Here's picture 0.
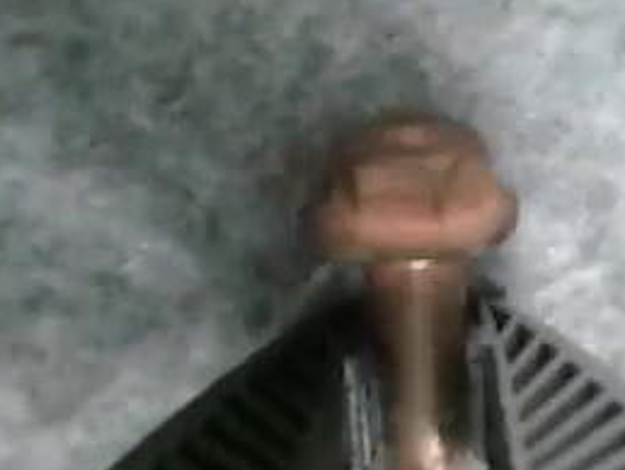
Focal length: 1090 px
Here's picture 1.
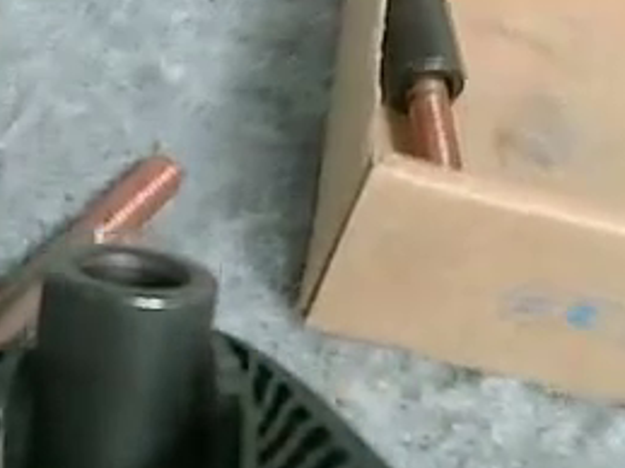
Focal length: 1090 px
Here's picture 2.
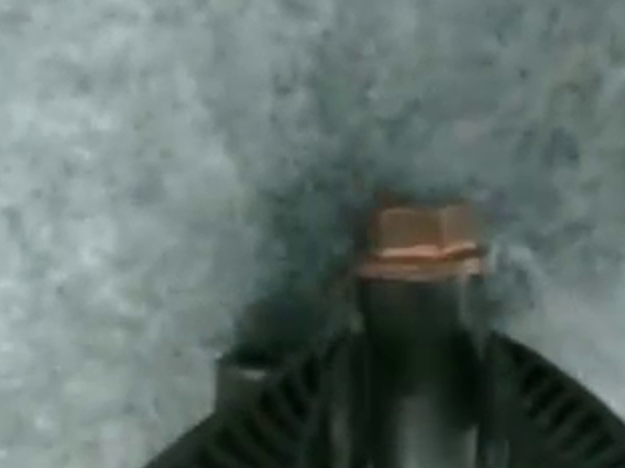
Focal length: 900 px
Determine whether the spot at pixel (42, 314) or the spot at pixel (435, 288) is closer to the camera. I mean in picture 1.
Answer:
the spot at pixel (42, 314)
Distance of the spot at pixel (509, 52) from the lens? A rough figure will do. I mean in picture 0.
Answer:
111 millimetres
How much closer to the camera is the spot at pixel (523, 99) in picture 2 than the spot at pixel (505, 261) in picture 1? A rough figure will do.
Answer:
72 millimetres
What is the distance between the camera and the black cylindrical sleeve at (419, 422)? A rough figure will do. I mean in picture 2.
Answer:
113 millimetres
